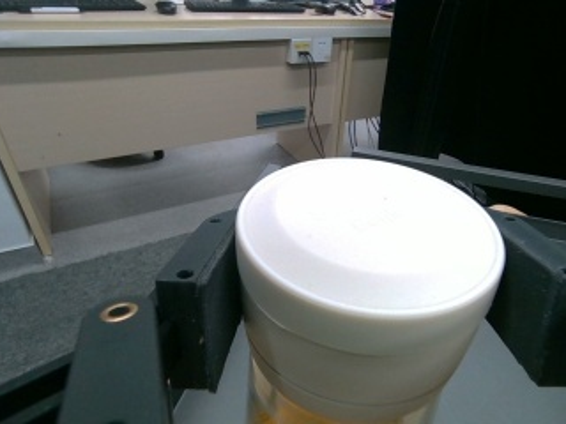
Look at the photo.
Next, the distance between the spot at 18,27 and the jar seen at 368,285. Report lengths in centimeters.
It's about 137.9cm.
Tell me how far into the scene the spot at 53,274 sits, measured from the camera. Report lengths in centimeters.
144.9cm from the camera.
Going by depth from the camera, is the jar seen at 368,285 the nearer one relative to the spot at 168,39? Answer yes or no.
yes
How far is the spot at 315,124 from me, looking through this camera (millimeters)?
The depth is 1667mm.
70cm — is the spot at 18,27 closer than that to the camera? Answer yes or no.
no
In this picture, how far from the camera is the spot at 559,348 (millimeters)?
64mm, roughly.
